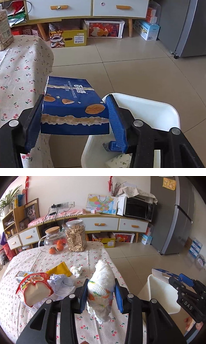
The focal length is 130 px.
> closer one? the white bin @ (159, 108) / the blue snack box @ (73, 108)
the blue snack box
> Estimate the distance that separates the point at (135, 159) and the blue snack box @ (73, 108).
around 62 mm
> Is the point at (135, 159) located more distant from the camera compared to the point at (3, 82)? Return a boolean.
false
> Is the camera more than 2000 mm away from the point at (119, 84)? Return a boolean.
false
> How far back from the lens is the point at (100, 34)?
around 1078 mm
